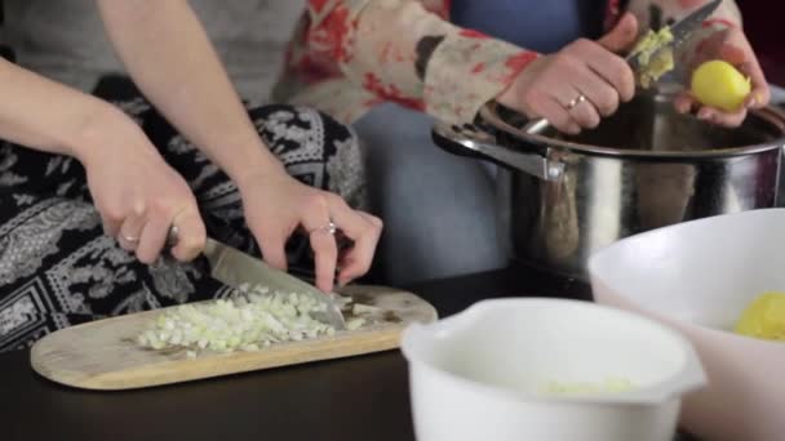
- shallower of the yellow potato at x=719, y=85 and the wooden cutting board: wooden cutting board
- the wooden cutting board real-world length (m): 0.35
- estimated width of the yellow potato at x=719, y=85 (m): 0.06
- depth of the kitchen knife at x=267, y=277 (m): 1.74
